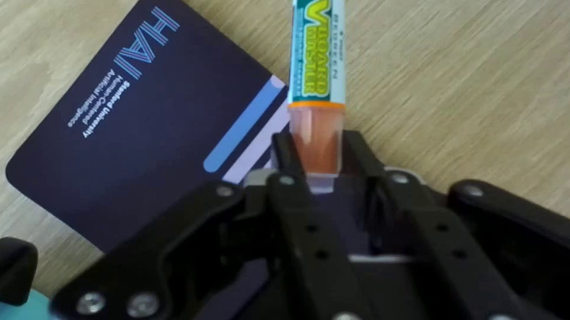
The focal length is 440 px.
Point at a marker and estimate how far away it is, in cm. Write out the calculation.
Pixel: (316, 77)
Opposite edges: (292, 42), (344, 42)
Size in pixels = 344 − 292 = 52 px
True size ≈ 2.0 cm
Depth = focal length × true size ÷ size in pixels = 440 × 2.0 ÷ 52 = 16.9 cm
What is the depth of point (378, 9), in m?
0.24
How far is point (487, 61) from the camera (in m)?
0.25
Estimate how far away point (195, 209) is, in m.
0.11
